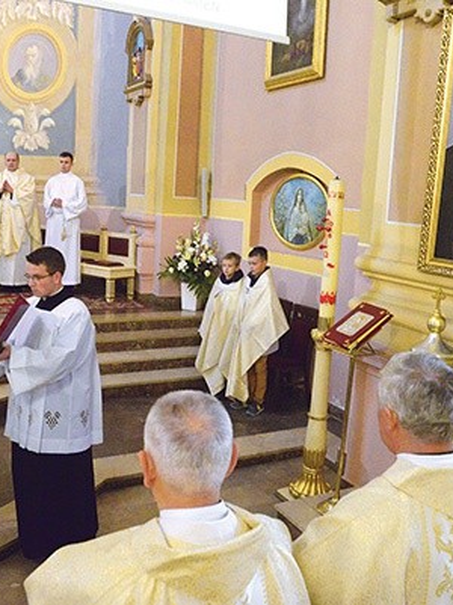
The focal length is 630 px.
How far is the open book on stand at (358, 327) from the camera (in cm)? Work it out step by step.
Edge pixels: (335, 347), (379, 306)
Actual size: about 33.0 cm
Apparent size = sqrt((379 - 335)^2 + (347 - 306)^2) = 60 px
Depth = focal length * actual size / apparent size = 630 * 33.0 / 60 = 346.5 cm
